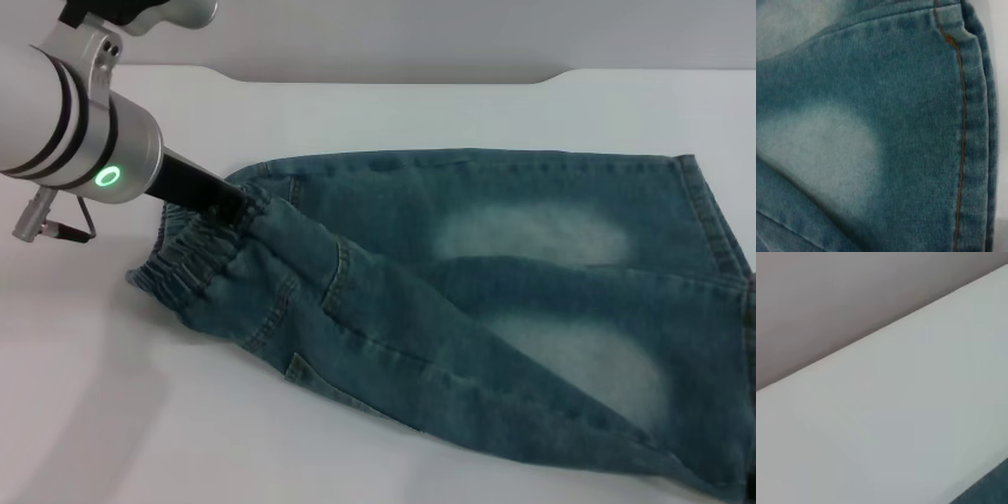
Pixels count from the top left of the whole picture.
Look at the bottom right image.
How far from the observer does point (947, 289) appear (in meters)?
0.460

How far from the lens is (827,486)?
35.4 cm

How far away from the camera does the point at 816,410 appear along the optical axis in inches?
15.10

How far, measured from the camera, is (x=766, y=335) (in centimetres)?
41.2

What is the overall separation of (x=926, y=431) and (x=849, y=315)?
0.100 m

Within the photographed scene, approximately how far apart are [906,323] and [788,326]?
63mm

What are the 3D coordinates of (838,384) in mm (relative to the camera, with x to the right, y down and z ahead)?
(-23, 4, 393)

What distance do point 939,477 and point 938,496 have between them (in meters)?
0.010

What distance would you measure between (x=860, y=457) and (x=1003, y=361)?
91mm

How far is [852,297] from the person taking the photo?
16.75 inches

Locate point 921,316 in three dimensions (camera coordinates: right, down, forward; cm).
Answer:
(2.1, -3.3, 41.5)

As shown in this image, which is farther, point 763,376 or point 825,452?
point 763,376

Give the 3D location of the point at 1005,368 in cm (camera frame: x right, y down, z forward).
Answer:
(6.3, -0.5, 38.4)

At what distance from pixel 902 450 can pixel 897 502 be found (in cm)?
2.9

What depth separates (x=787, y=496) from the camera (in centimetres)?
35.3

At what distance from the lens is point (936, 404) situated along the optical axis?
1.231 feet

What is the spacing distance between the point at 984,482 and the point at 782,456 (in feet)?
0.335

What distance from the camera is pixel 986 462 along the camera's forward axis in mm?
349

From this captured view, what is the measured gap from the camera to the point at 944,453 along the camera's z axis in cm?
35.6
